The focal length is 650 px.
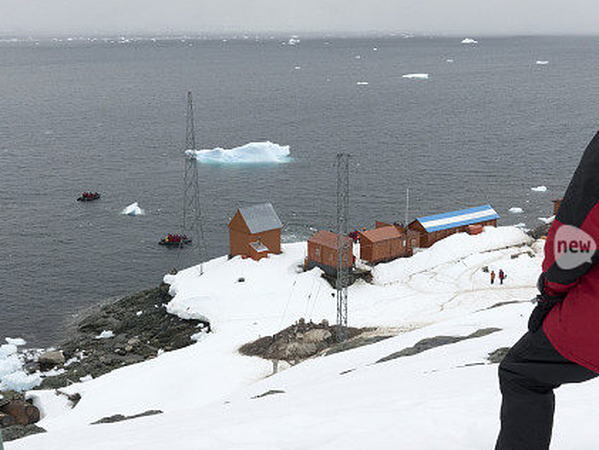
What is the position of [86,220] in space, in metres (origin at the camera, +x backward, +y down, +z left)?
(-46.33, -0.33, 15.19)

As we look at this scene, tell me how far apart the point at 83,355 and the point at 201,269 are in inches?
364

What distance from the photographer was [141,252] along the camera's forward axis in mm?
40660

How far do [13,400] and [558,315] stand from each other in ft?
64.5

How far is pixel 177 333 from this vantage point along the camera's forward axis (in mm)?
28746

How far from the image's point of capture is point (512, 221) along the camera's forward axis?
44.3 meters

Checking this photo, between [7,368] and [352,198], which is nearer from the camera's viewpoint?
[7,368]

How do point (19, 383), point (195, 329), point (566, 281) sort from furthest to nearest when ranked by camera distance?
point (195, 329), point (19, 383), point (566, 281)

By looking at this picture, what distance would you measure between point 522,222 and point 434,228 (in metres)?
9.59

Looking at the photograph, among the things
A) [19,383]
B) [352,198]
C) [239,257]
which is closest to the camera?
[19,383]

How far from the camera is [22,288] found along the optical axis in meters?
34.8

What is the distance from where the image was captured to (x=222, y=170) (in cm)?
6131

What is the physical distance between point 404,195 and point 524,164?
55.2 feet

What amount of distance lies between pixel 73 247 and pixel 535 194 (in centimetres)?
3468

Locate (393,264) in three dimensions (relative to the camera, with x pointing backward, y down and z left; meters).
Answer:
(-34.57, 2.10, -4.99)

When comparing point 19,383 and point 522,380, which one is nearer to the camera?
point 522,380

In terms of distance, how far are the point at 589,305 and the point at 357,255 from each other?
108 feet

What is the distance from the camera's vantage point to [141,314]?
3136 cm

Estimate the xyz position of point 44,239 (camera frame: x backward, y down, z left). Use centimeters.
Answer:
(-4191, 98, 1641)

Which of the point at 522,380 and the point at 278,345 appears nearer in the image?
the point at 522,380

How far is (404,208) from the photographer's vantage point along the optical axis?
48.0m

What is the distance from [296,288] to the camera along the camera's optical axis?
105ft

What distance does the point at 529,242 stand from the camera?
120 ft
